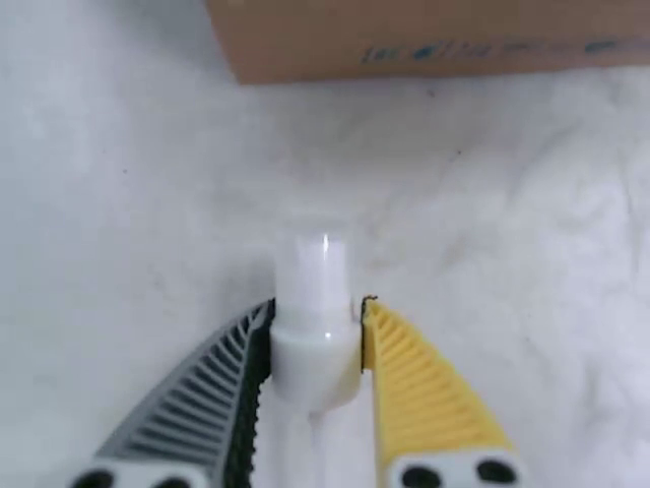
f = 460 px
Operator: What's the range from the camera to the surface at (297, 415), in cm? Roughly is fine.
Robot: 14
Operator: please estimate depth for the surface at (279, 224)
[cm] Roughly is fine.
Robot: 14
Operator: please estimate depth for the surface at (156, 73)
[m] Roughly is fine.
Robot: 0.14
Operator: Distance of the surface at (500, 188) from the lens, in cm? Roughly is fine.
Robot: 15
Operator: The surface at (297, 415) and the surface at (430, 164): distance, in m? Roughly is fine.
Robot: 0.09
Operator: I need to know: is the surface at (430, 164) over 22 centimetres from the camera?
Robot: No.
